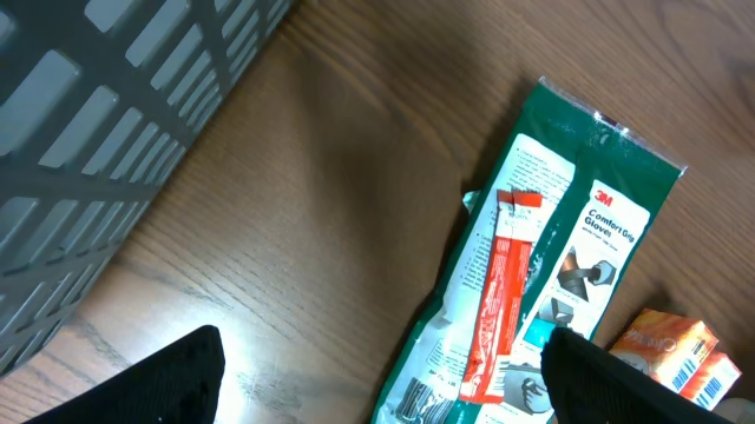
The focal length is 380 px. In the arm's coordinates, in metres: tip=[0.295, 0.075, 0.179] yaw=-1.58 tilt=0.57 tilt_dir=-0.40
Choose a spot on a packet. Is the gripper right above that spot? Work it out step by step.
Packet: at (709, 384)
Where the gripper would land: (316, 275)
Gap right in the image ≈ 0.289 m
Gap up in the image ≈ -0.078 m
Image right, in the arm's axes = (cos(yaw), sin(yaw)) = (cos(-1.58), sin(-1.58)) = (-0.009, -1.000)
Image up, in the arm's axes = (-sin(yaw), cos(yaw)) = (1.000, -0.009)
Move = gap right * image right + gap up * image up = 0.289 * (-0.009, -1.000) + (-0.078) * (1.000, -0.009) = (-0.081, -0.288) m
Goal = tip + move = (0.295, 0.075) + (-0.081, -0.288) = (0.214, -0.213) m
Distance to move = sqrt((-0.081)^2 + (-0.288)^2) = 0.299 m
Lined up (within 0.02 m)? 0.299 >= 0.02, so no
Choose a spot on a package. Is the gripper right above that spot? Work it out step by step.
Package: at (575, 159)
Where the gripper would land: (316, 275)
Gap right in the image ≈ 0.178 m
Gap up in the image ≈ 0.087 m
Image right, in the arm's axes = (cos(yaw), sin(yaw)) = (cos(-1.58), sin(-1.58)) = (-0.009, -1.000)
Image up, in the arm's axes = (-sin(yaw), cos(yaw)) = (1.000, -0.009)
Move = gap right * image right + gap up * image up = 0.178 * (-0.009, -1.000) + 0.087 * (1.000, -0.009) = (0.085, -0.179) m
Goal = tip + move = (0.295, 0.075) + (0.085, -0.179) = (0.380, -0.104) m
Distance to move = sqrt(0.085^2 + (-0.179)^2) = 0.198 m
Lined up (within 0.02 m)? 0.198 >= 0.02, so no
